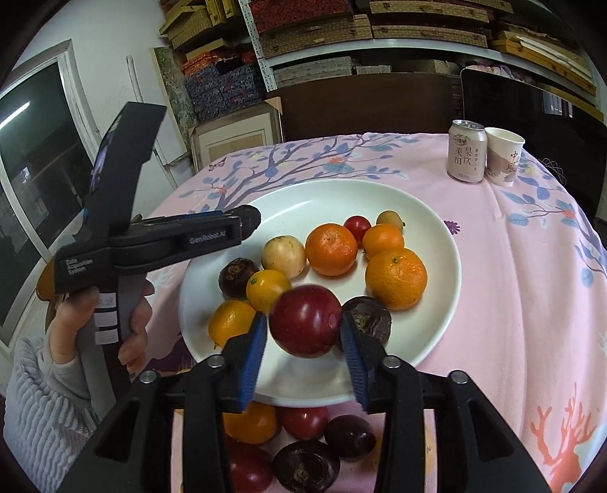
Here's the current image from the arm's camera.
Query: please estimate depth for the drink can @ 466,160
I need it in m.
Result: Roughly 0.260 meters from the viewpoint.
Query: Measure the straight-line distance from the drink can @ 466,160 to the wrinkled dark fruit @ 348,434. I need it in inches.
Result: About 14.2 inches, straight-line.
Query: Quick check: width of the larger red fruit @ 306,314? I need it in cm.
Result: I'd put it at 3.6 centimeters.
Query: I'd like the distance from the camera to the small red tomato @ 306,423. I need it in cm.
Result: 11.4 centimeters or so.
